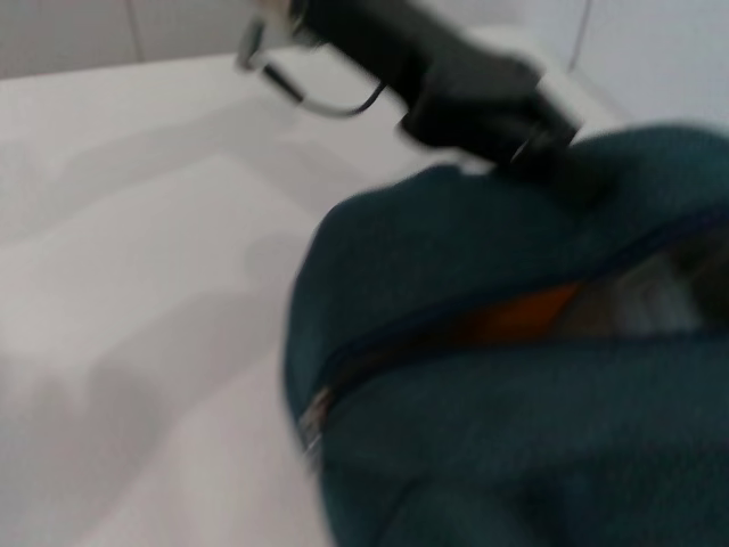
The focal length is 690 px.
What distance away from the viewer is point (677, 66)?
24.95 inches

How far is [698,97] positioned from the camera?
0.620m

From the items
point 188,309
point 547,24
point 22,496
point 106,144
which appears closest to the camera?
point 22,496

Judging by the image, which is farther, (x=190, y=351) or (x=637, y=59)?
(x=637, y=59)

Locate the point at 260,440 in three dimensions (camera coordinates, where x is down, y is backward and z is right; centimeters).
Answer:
(10.0, -42.1, -6.8)

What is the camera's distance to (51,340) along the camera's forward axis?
1.507 ft

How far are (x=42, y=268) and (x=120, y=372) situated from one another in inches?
4.56

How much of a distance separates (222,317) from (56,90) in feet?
1.100

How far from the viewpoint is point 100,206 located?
55.4 cm

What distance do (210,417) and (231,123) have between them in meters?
0.331

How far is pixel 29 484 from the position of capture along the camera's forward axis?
0.392 meters

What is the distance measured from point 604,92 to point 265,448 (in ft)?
1.704

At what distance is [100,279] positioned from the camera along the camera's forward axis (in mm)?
500

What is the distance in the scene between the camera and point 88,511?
0.383m

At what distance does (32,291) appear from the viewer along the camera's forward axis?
487 millimetres

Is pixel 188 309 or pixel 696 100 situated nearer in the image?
pixel 188 309

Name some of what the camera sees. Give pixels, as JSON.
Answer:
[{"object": "orange-yellow strip", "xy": [514, 321]}, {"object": "bag", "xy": [514, 433]}]

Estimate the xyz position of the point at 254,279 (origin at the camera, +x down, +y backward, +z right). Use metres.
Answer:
(0.003, -0.518, -0.088)
